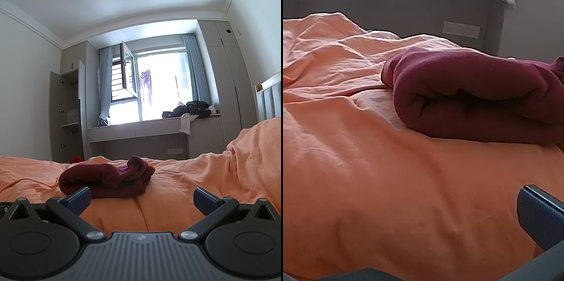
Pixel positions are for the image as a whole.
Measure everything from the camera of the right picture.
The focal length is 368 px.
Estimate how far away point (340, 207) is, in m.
0.25
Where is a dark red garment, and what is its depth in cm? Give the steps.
Position in the image: (486, 99)
Edges: (481, 142), (488, 55)
Span in the image = √((488 - 481)² + (142 - 55)²) = 87 px
True span ≈ 7.9 cm
Depth = focal length · true span / span in the image = 368 · 7.9 / 87 = 33.4 cm
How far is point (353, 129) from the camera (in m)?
0.33
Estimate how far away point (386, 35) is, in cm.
96.0
